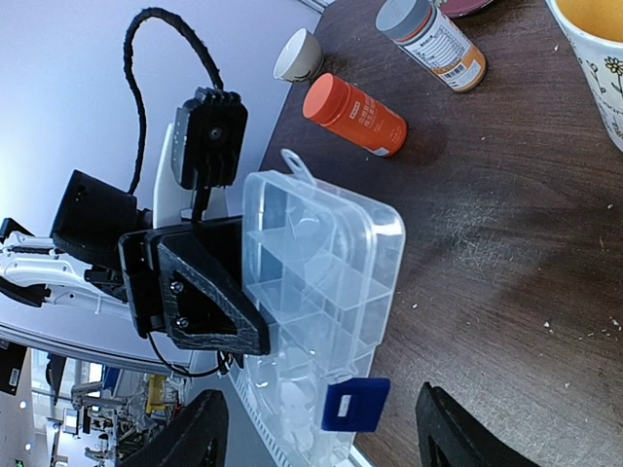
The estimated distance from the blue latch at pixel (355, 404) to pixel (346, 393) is 0.6 cm.
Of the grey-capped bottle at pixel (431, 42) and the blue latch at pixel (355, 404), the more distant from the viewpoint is the grey-capped bottle.
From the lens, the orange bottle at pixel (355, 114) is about 30.9 cm away.
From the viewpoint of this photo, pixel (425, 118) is 32.7 cm away.
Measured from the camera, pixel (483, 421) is 19.2 cm away.
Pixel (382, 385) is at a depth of 10.0 cm.
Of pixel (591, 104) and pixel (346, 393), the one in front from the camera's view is pixel (346, 393).
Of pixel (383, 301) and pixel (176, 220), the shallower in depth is pixel (383, 301).
